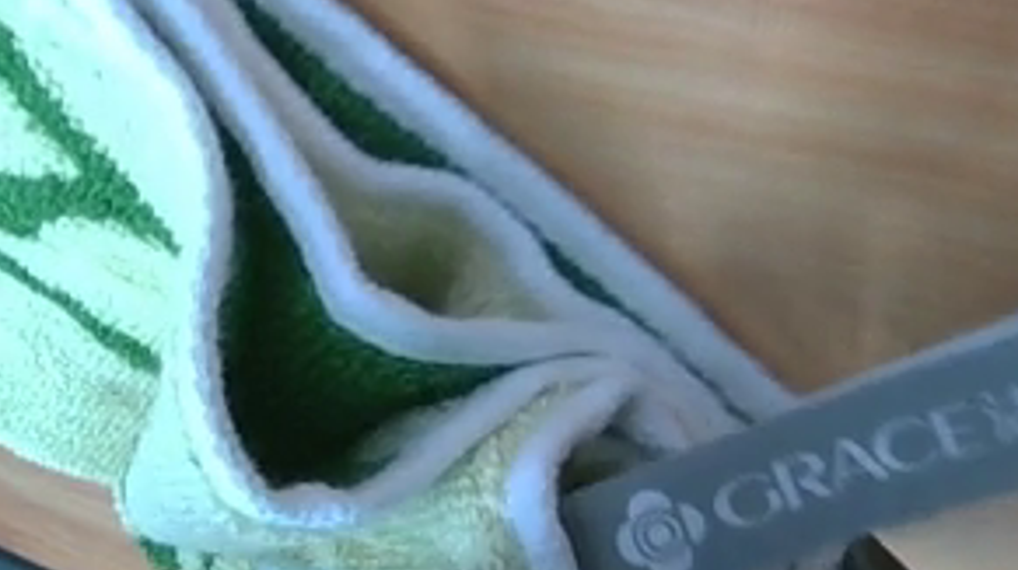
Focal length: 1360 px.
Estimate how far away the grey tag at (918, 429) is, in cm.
11.3
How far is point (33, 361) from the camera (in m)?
0.180
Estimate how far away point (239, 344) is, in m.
0.130
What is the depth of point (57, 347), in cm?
17.5
